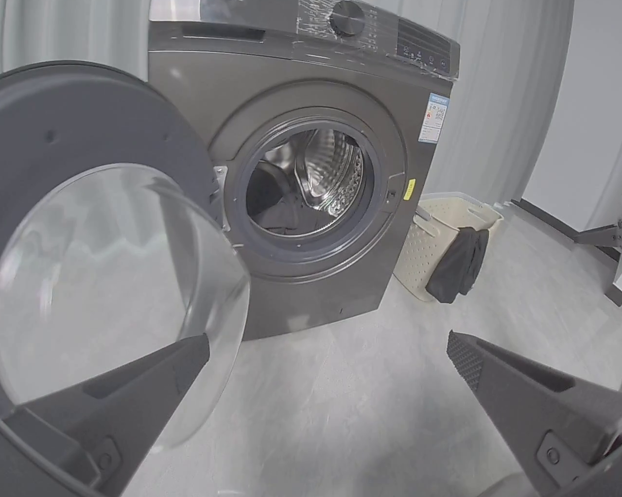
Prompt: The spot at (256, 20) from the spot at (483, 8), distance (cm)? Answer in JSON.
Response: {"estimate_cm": 142.4}

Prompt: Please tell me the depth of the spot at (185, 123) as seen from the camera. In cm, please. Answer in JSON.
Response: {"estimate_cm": 25.2}

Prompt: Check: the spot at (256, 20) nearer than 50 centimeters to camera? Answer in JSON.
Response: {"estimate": true}

